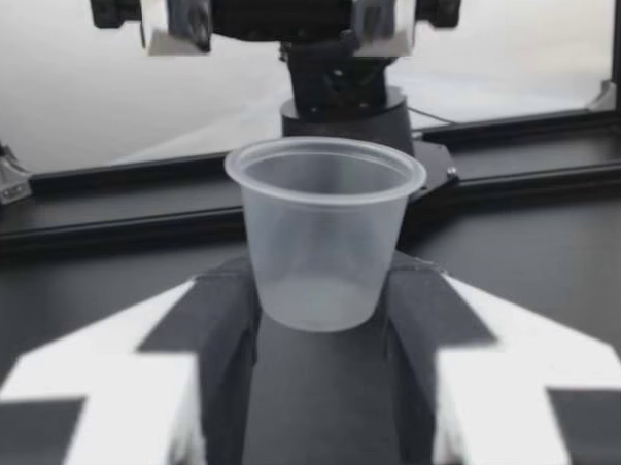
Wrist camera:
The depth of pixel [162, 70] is 86.1 centimetres.
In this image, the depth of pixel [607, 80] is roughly 74.4 centimetres.
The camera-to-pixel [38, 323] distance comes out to 51.7 centimetres.
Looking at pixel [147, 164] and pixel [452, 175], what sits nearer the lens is pixel [452, 175].
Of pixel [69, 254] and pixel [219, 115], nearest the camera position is pixel [69, 254].
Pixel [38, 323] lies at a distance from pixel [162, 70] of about 44.6 centimetres.
